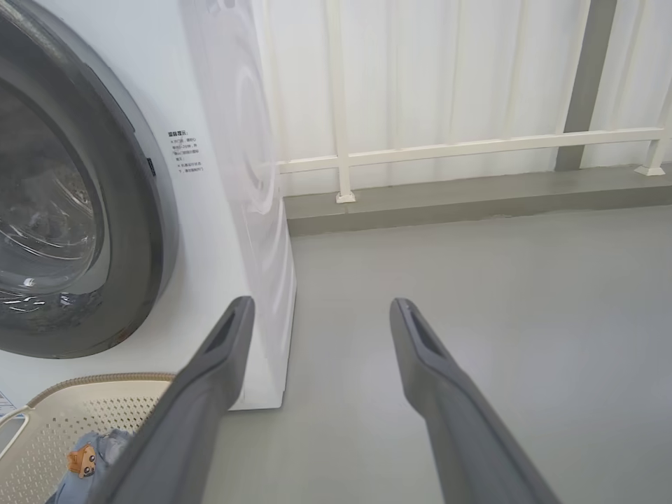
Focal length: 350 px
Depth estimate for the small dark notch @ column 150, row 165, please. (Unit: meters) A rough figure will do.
approximately 0.37 meters
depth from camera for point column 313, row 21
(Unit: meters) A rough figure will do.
approximately 1.20 meters
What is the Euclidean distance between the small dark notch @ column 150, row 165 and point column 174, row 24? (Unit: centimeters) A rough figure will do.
approximately 14 centimeters
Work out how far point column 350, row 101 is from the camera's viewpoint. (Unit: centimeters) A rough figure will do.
approximately 129 centimeters
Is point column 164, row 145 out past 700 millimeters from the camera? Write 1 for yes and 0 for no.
0
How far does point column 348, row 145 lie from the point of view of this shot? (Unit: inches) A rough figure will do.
approximately 54 inches
